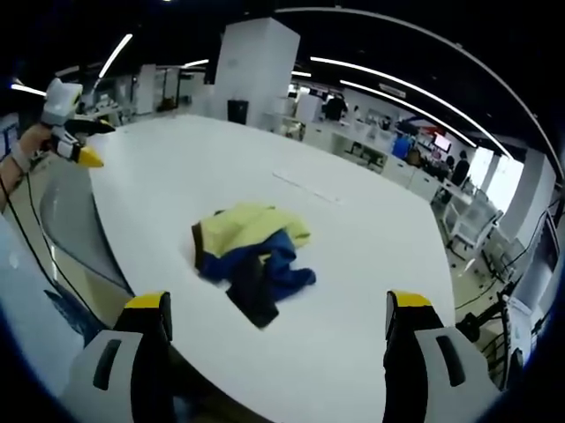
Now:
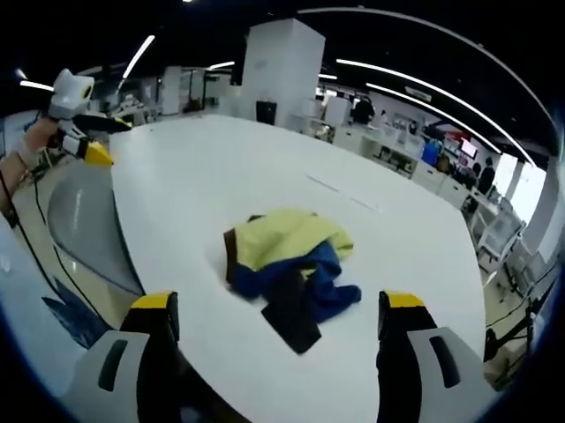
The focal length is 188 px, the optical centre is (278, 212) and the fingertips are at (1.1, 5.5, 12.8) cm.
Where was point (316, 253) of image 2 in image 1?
[272, 241]
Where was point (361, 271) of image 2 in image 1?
[317, 257]
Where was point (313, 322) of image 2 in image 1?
[271, 300]
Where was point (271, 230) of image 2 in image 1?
[232, 222]
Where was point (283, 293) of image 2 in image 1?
[244, 276]
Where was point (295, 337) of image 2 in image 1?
[256, 314]
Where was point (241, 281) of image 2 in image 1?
[207, 267]
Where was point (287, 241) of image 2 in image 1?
[246, 231]
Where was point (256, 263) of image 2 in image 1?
[219, 251]
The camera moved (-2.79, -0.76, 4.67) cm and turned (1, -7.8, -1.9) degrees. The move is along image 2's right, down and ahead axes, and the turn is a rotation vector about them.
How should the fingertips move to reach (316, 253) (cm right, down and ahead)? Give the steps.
Same point in image 1: (272, 241)
Lens distortion: too large to triangulate
Depth ≈ 29.3 cm
Right of the camera ≈ 6.1 cm
Down from the camera ≈ 6.6 cm
Offset = (right, down, depth) - fingertips = (6.1, 6.6, 29.3) - (1.1, 5.5, 12.8) = (5.0, 1.1, 16.5) cm
Between the fingers? no
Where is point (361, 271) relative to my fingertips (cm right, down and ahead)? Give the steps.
Same point in image 1: (317, 257)
Lens distortion: too large to triangulate
Depth ≈ 32.8 cm
Right of the camera ≈ 16.2 cm
Down from the camera ≈ 11.6 cm
Offset = (right, down, depth) - fingertips = (16.2, 11.6, 32.8) - (1.1, 5.5, 12.8) = (15.1, 6.1, 20.0) cm
Between the fingers? no
